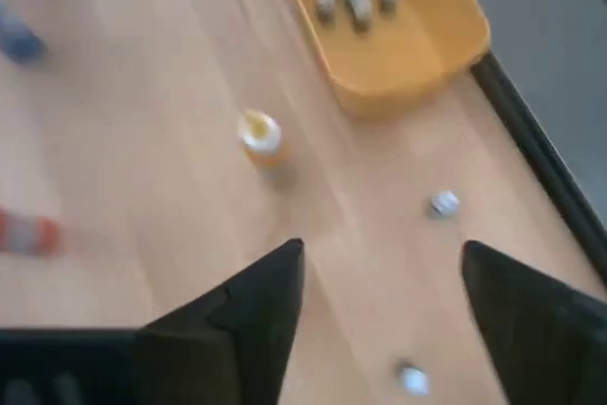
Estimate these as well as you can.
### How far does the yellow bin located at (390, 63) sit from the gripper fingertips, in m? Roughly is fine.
0.32 m

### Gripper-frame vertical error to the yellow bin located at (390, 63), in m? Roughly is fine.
up by 0.05 m

